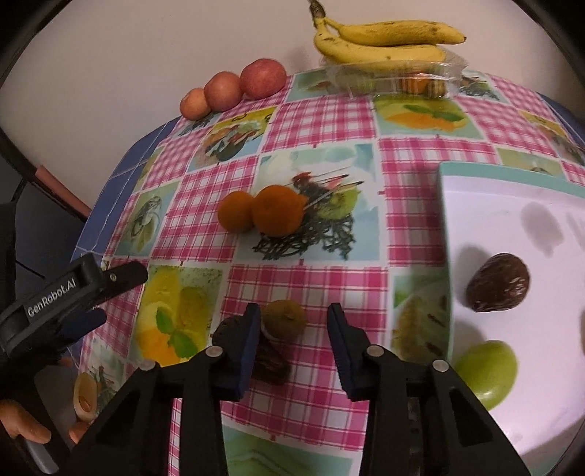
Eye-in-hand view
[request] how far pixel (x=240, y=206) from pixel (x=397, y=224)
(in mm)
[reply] 119 millimetres
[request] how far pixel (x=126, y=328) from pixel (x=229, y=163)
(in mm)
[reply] 230 millimetres
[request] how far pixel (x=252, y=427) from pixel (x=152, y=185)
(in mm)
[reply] 357 millimetres
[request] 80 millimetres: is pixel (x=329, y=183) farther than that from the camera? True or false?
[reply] true
